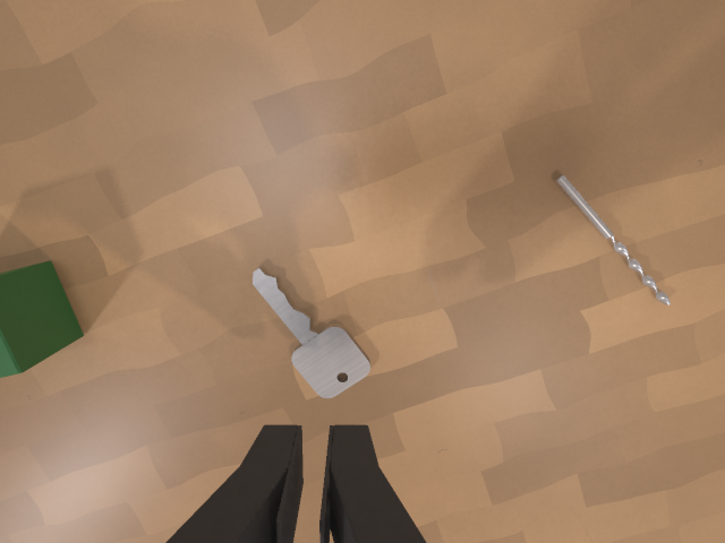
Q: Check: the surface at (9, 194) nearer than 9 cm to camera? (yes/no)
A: No
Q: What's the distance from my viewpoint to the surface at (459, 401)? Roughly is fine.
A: 15 cm
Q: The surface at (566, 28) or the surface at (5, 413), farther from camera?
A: The surface at (5, 413)
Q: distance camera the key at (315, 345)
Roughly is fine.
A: 15 cm
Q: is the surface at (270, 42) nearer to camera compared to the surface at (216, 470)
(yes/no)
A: Yes
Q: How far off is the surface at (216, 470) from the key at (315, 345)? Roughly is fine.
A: 7 cm
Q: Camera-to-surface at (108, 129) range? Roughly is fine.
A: 13 cm
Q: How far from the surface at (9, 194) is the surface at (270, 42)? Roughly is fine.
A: 10 cm
